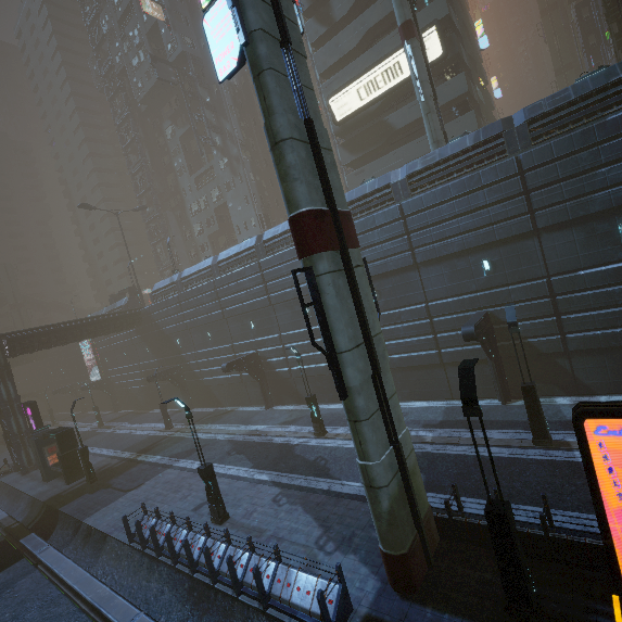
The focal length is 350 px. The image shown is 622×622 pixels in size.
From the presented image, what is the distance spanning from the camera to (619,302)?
15.1m

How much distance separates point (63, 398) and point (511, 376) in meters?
70.0

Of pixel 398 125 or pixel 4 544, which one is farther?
pixel 398 125

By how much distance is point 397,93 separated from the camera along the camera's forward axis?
30.3 meters

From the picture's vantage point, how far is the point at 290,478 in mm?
16747

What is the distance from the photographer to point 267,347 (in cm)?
2890

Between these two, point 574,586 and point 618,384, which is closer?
point 574,586

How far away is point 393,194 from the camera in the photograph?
2044cm

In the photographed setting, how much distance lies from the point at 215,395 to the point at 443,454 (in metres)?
24.8

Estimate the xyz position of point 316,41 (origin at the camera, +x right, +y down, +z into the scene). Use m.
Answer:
(0.53, -26.03, 33.43)

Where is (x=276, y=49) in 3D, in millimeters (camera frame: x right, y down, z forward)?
(-878, -6636, 8772)

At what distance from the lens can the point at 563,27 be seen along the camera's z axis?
51.1 meters

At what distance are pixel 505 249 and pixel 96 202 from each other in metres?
76.6

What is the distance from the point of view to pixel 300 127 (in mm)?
8851

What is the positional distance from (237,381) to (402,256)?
19194 millimetres

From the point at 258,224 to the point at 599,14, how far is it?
40.5 m

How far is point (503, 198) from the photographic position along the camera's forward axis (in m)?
16.9

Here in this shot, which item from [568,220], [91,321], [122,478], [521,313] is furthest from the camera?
[91,321]

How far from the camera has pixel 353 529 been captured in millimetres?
12061

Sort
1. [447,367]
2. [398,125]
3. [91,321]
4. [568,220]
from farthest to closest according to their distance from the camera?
[91,321] → [398,125] → [447,367] → [568,220]

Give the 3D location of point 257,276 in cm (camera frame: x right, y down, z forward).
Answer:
(-423, -278, 2763)

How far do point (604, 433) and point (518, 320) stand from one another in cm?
610

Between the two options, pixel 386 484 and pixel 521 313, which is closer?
pixel 386 484
